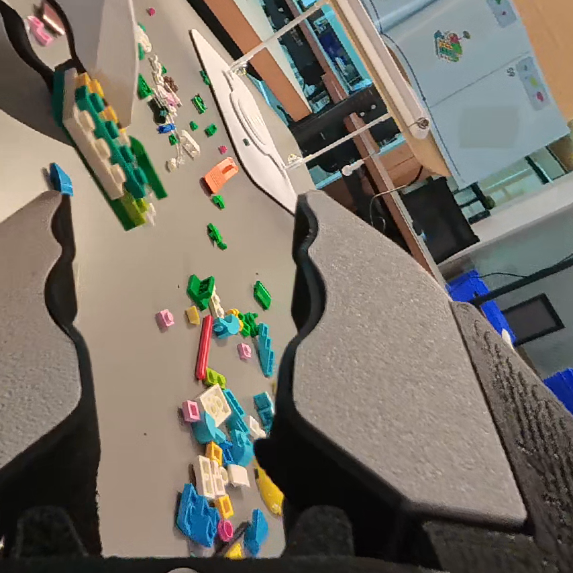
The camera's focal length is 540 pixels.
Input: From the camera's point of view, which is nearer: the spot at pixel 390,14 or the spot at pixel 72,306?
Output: The spot at pixel 72,306 is nearer.
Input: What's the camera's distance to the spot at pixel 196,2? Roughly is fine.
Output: Depth: 27 in.
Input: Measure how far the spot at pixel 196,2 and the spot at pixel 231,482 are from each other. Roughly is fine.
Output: Looks like 25 in.
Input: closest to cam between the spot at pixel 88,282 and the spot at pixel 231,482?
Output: The spot at pixel 88,282 sits closer.
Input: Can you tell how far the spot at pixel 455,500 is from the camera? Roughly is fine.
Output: Depth: 3 in.
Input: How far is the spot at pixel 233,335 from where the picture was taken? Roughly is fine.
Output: I'd estimate 12 in.
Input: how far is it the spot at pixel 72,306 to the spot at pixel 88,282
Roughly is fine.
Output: Roughly 5 in.
